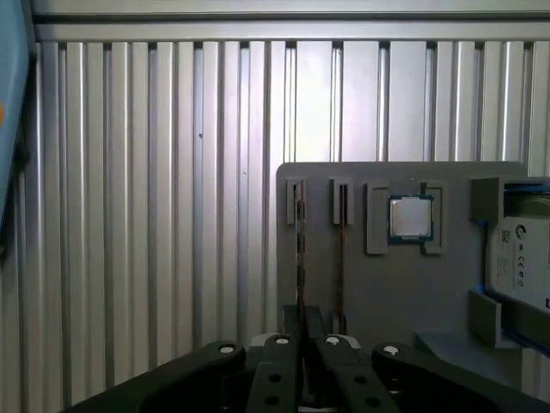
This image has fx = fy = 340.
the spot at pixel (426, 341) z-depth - 26.7 centimeters.
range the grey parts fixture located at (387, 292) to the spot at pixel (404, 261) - 2.9 centimeters.
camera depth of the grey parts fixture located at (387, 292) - 28.1 centimeters.
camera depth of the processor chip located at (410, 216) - 26.7 centimeters.
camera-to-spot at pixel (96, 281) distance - 29.8 centimeters.
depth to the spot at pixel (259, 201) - 29.0 centimeters.
